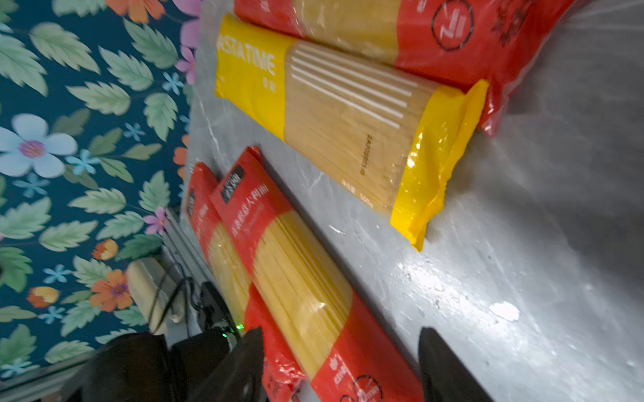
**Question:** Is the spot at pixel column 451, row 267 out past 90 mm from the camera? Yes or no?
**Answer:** Yes

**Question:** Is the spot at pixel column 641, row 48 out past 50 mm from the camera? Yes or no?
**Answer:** Yes

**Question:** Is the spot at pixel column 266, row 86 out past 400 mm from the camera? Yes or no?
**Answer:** No

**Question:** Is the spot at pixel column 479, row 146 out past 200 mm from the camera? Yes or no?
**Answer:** No

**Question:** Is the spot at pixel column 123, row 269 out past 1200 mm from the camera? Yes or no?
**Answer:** No

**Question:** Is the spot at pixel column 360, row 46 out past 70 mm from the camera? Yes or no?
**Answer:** Yes

